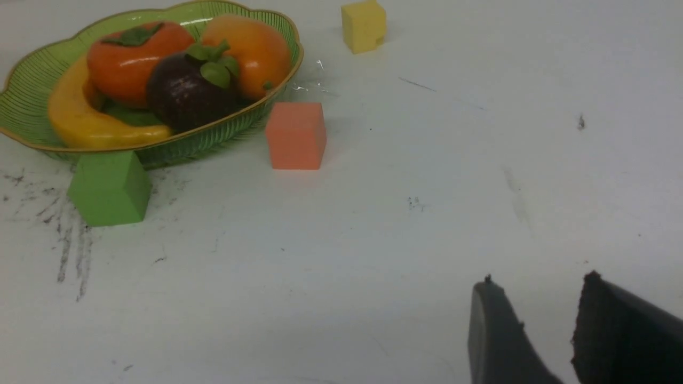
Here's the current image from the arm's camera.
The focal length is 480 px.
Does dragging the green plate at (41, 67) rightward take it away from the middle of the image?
No.

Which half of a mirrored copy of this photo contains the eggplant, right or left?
Right.

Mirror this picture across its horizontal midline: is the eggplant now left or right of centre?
Left.

